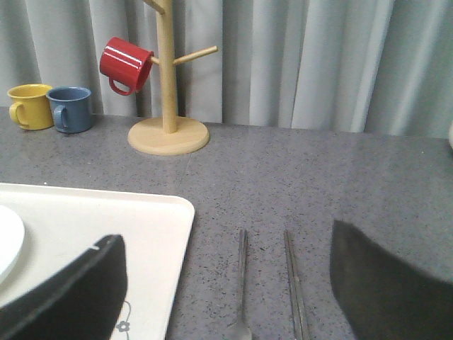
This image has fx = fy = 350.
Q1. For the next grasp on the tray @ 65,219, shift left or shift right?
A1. left

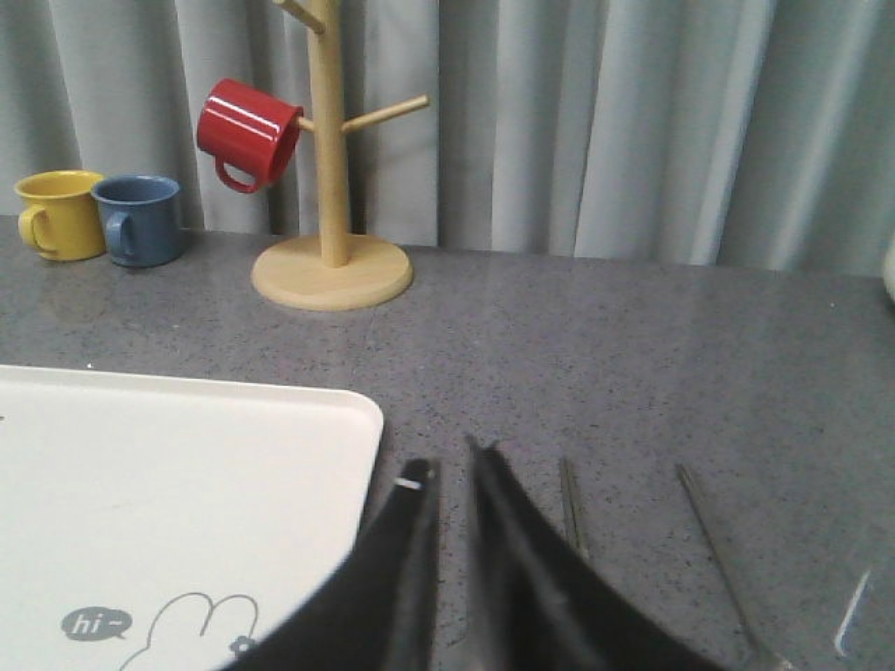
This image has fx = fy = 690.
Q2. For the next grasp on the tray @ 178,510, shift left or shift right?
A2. left

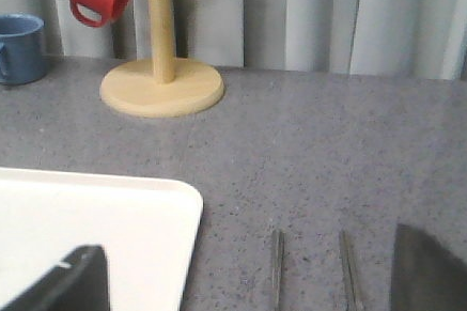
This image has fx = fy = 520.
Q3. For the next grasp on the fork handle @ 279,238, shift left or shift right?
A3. right

